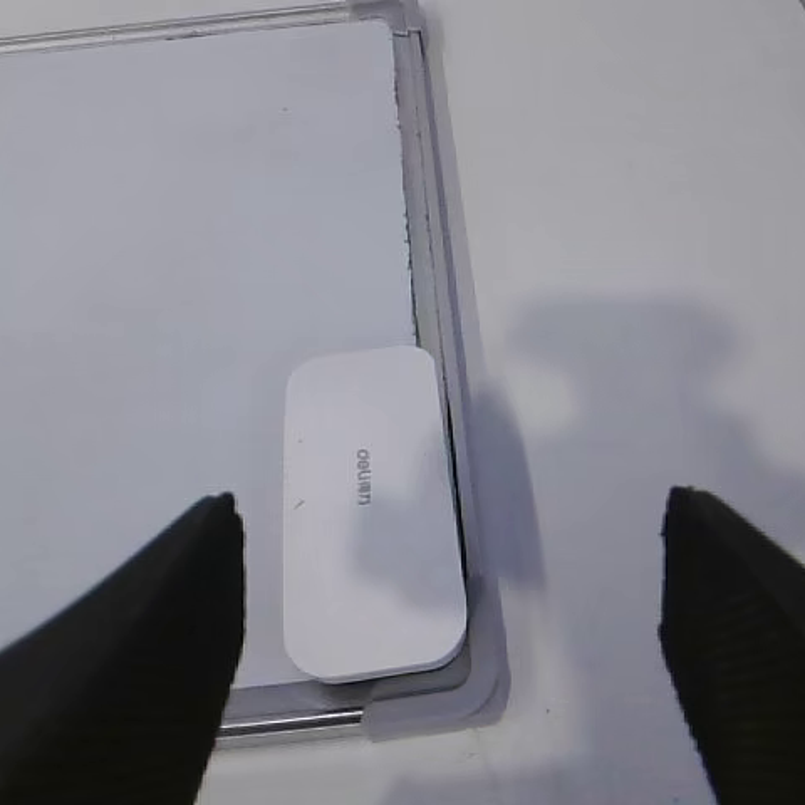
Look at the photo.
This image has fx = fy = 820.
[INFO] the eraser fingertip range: 17.5 cm
